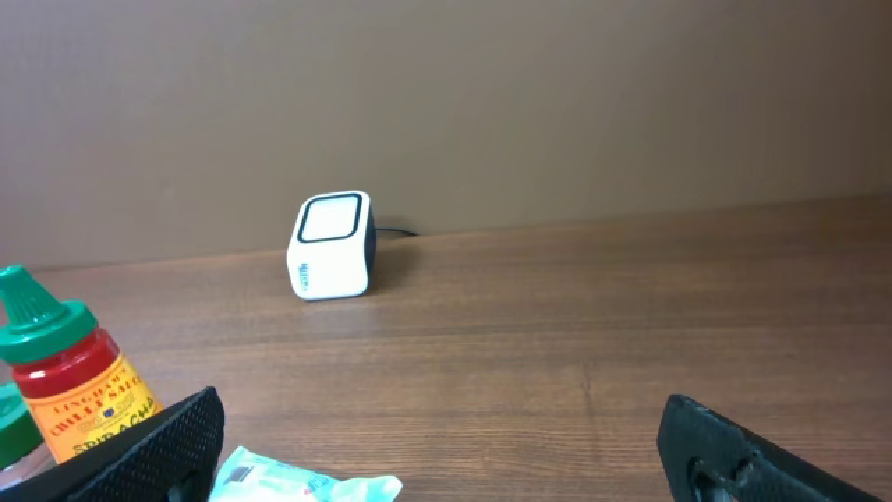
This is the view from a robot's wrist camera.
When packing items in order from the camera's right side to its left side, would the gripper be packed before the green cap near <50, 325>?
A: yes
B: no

A

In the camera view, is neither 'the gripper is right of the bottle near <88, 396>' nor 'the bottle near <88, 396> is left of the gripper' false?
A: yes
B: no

A

